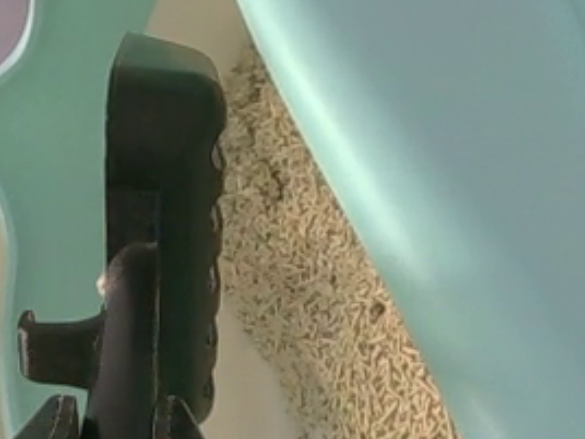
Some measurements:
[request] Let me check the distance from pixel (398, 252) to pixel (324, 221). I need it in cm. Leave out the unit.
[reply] 27.6
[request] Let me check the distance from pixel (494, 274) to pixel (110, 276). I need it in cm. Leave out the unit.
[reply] 7.6
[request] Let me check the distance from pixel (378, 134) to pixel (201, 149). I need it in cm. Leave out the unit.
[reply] 4.6
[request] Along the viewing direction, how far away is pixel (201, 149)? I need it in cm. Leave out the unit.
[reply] 19.9
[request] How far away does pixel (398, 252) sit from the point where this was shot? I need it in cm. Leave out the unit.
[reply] 16.7
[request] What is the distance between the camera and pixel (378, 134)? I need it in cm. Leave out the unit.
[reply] 17.2
